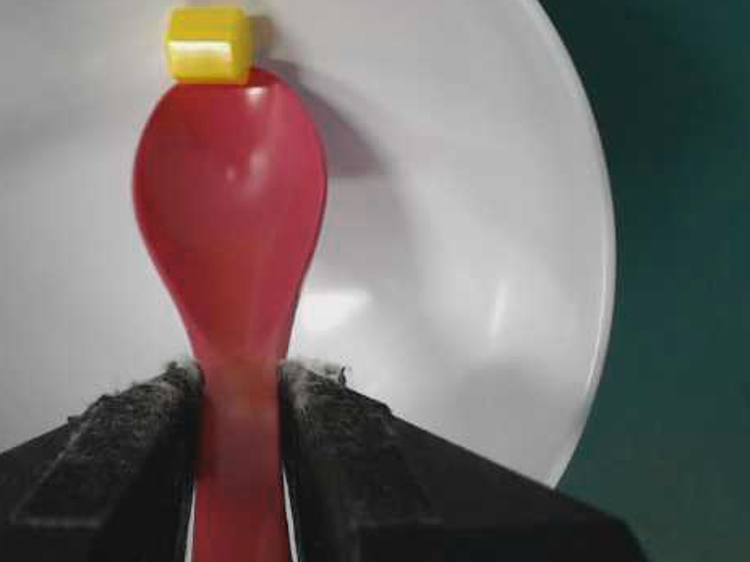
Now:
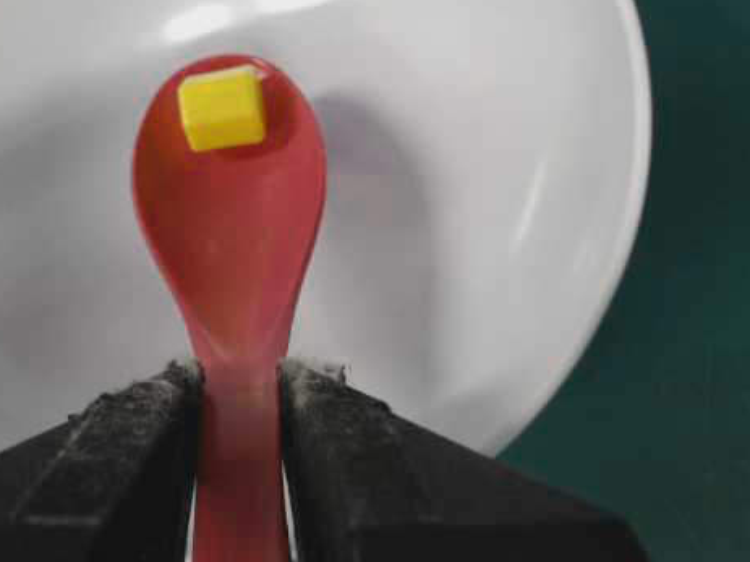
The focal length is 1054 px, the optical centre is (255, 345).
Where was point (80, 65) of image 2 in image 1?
[40, 114]
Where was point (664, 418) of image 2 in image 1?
[599, 501]
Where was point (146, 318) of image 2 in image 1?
[105, 379]
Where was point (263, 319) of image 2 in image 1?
moved
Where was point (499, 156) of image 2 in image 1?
[466, 260]
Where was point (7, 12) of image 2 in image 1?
out of view
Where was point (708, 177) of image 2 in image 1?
[671, 272]
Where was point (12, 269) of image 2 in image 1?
out of view
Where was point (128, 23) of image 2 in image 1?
[92, 71]
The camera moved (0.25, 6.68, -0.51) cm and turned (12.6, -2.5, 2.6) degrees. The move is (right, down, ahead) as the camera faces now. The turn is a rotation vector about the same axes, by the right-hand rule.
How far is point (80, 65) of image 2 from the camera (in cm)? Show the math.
In image 1: (40, 114)
Lens distortion: small
With the camera's turn undone = (40, 114) rotated by (-12.6, 2.5, -2.6) degrees = (87, 359)
Disparity in y = 359 - 65 = 294 px
Pixels from centre = 359 - 345 = 14 px
Depth = (focal length * move down - pixels from centre * move ahead) / disparity = (1054 * 6.68 - 14 * (-0.51)) / 294 = (7040.72 - (-7.14)) / 294 = 7047.86 / 294 = 24.0 cm
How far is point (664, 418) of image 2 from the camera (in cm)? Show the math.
In image 1: (599, 501)
Lens distortion: small
With the camera's turn undone = (599, 501) rotated by (-12.6, 2.5, -2.6) degrees = (686, 736)
Disparity in y = 736 - 418 = 318 px
Pixels from centre = 736 - 345 = 391 px
Depth = (focal length * move down - pixels from centre * move ahead) / disparity = (1054 * 6.68 - 391 * (-0.51)) / 318 = (7040.72 - (-199.41)) / 318 = 7240.13 / 318 = 22.8 cm
